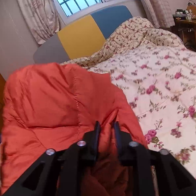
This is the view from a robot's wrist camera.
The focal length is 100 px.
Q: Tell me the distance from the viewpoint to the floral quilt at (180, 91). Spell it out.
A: Seventeen centimetres
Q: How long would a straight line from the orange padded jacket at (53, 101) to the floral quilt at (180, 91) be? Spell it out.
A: Twenty-four centimetres
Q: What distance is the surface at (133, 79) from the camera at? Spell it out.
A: Twenty-seven centimetres
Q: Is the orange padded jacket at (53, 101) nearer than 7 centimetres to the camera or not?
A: No
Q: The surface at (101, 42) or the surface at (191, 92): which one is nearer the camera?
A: The surface at (191, 92)
